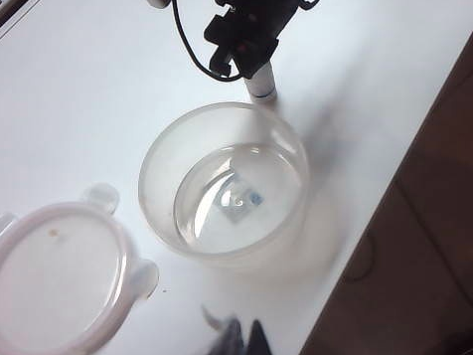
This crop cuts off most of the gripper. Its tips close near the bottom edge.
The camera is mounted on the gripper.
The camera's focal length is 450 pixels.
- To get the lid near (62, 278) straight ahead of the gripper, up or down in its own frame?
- Down
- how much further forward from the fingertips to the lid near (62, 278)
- 274 millimeters
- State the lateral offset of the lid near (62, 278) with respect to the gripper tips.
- Left: 224 millimeters
